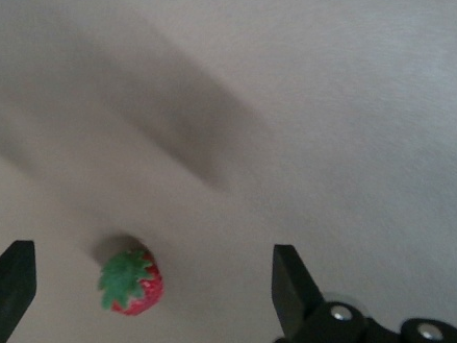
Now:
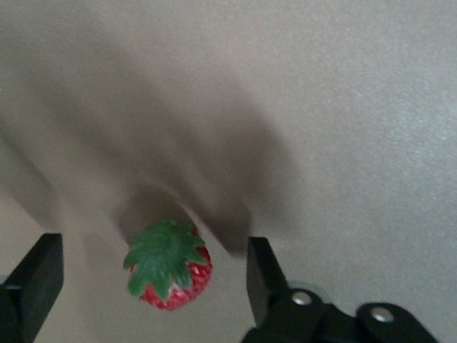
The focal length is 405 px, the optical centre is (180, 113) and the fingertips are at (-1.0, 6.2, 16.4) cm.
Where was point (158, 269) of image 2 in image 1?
[118, 288]
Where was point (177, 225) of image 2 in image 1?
[131, 253]
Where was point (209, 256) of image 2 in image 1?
[158, 270]
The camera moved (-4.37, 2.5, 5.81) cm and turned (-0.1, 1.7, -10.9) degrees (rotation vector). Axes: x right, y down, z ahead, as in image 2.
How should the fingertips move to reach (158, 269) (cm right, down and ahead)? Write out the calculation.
Match in image 1: (118, 288)
Lens distortion: small
Corrected for the turn = (118, 288) rotated by (0.1, -1.7, 10.9) degrees = (74, 272)
Disparity in x = 74 - 158 = -84 px
Pixels from centre = 74 - 180 = -106 px
Depth = (focal length * move right - pixels from centre * move ahead) / disparity = (405 * (-4.37) - (-106) * 5.81) / (-84) = (-1769.85 - (-615.86)) / (-84) = -1153.99 / (-84) = 13.7 cm
Right of the camera = (x - centre x) * depth / focal length = (158 - 180) * 13.7 / 405 = -0.7 cm
Down from the camera = (y - centre y) * depth / focal length = (269 - 113) * 13.7 / 405 = 5.3 cm
From the fingertips = (right, down, depth) - fingertips = (-0.7, 5.3, 13.7) - (-1.0, 6.2, 16.4) = (0.3, -0.9, -2.7) cm
Would the fingertips close on that exact spot? maybe
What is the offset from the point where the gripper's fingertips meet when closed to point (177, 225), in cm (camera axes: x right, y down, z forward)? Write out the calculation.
Match in image 1: (131, 253)
Lens distortion: small
Corrected for the turn = (131, 253) rotated by (0.1, -1.7, 10.9) degrees = (93, 240)
Disparity in x = 93 - 177 = -84 px
Pixels from centre = 93 - 180 = -87 px
Depth = (focal length * move right - pixels from centre * move ahead) / disparity = (405 * (-4.37) - (-87) * 5.81) / (-84) = (-1769.85 - (-505.47)) / (-84) = -1264.38 / (-84) = 15.1 cm
Right of the camera = (x - centre x) * depth / focal length = (177 - 180) * 15.1 / 405 = -0.1 cm
Down from the camera = (y - centre y) * depth / focal length = (225 - 113) * 15.1 / 405 = 4.2 cm
From the fingertips = (right, down, depth) - fingertips = (-0.1, 4.2, 15.1) - (-1.0, 6.2, 16.4) = (0.9, -2.0, -1.3) cm
Would the fingertips close on that exact spot? no
